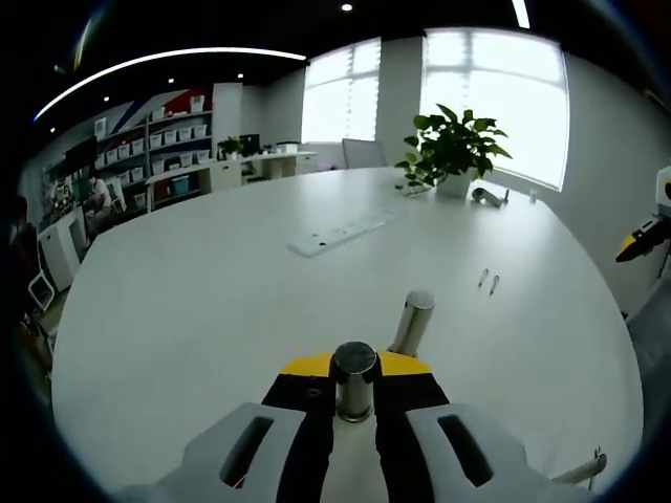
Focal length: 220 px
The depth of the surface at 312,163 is 294 centimeters.
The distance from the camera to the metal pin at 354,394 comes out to 10 centimeters.
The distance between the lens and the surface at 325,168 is 327 centimeters.
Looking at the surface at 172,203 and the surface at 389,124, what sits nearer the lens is the surface at 389,124.
